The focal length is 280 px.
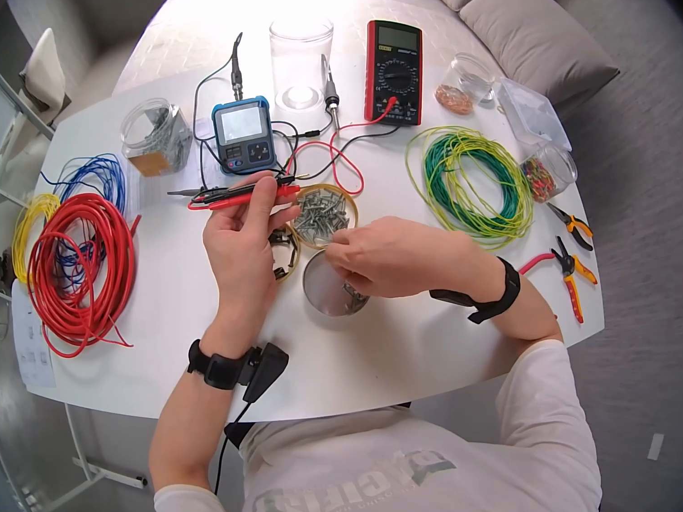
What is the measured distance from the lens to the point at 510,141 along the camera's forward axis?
453mm

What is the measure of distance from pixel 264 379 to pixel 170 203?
0.870ft

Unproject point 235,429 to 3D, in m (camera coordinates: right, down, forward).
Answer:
(-0.198, 0.322, 0.419)

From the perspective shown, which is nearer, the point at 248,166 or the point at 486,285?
the point at 486,285

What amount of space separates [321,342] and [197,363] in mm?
146

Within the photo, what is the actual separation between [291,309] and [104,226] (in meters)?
0.287

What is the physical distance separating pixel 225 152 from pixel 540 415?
47.3 centimetres

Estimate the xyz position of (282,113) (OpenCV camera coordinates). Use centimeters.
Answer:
(-9.4, -23.1, 40.3)

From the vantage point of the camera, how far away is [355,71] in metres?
0.439

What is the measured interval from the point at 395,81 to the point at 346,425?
20.06 inches

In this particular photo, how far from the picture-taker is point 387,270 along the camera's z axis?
23.7cm

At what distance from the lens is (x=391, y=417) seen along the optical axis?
348 millimetres

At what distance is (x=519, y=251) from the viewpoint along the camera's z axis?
38.9cm

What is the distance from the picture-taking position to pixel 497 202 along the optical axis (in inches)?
15.92

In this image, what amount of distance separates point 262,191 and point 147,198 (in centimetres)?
23.5

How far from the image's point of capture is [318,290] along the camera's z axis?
33.0 centimetres

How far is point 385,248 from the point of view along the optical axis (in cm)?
23.4

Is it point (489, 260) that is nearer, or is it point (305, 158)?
point (489, 260)

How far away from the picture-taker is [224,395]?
0.799 ft

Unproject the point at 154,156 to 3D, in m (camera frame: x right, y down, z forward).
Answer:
(-0.278, -0.154, 0.332)
